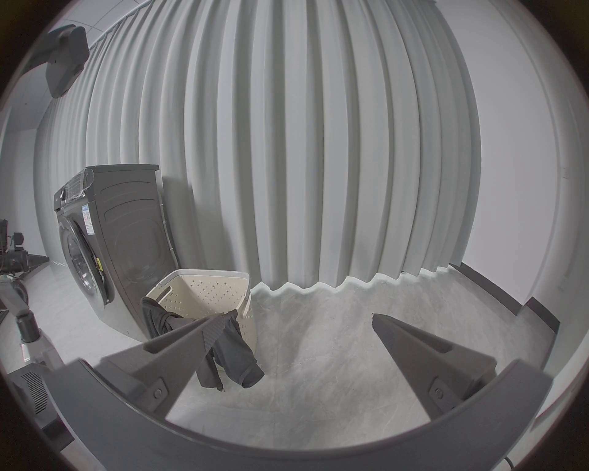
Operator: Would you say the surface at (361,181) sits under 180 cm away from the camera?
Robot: Yes.
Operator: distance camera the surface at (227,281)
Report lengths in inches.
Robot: About 24.9 in.
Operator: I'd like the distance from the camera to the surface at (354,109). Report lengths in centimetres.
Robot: That's 71.0 cm.
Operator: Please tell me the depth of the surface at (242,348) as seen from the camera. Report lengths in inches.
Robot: Roughly 15.5 in from the viewpoint.
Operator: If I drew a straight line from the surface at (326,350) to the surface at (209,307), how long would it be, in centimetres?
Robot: 58.8 cm or so.
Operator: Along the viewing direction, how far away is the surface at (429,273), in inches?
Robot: It's about 42.6 in away.
